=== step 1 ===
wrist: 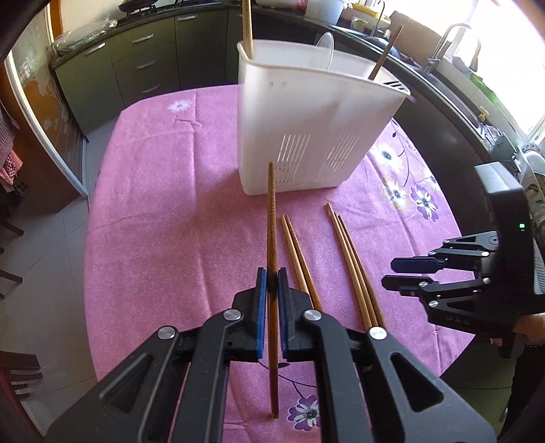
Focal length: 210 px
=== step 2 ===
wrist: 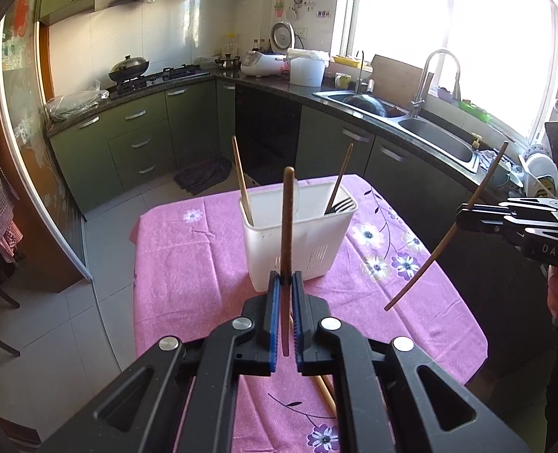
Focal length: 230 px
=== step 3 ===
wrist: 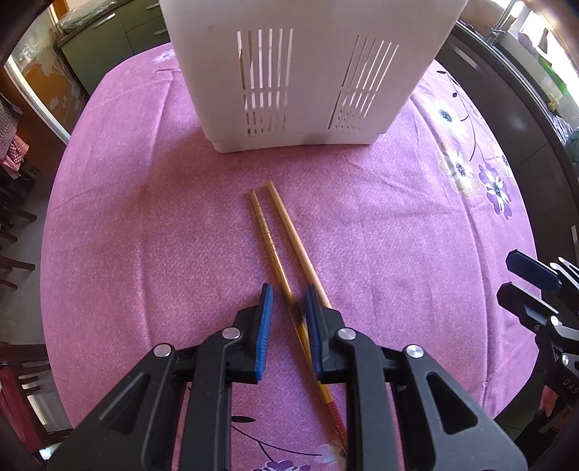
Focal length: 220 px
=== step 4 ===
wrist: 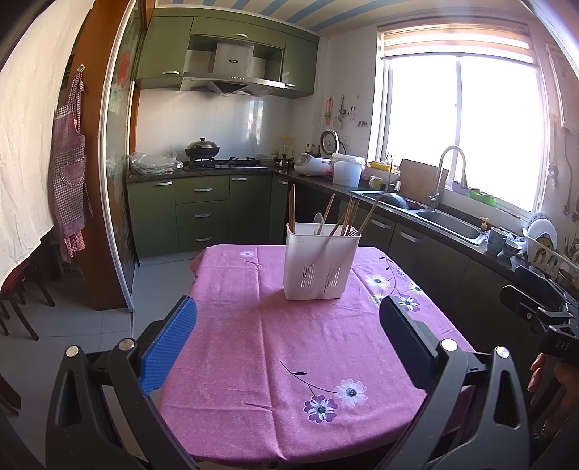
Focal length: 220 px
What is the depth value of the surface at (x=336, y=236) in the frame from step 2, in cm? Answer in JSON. {"value_cm": 30.9}
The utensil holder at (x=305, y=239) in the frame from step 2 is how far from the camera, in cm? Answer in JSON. {"value_cm": 29.0}
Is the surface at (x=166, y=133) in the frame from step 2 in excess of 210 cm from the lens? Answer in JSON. {"value": false}
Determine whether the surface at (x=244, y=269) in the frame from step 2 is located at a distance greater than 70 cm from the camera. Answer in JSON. {"value": false}
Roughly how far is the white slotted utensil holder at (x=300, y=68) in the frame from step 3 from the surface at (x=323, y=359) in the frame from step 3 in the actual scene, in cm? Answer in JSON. {"value_cm": 12.6}
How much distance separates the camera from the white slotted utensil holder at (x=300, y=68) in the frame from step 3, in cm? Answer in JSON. {"value_cm": 8.6}
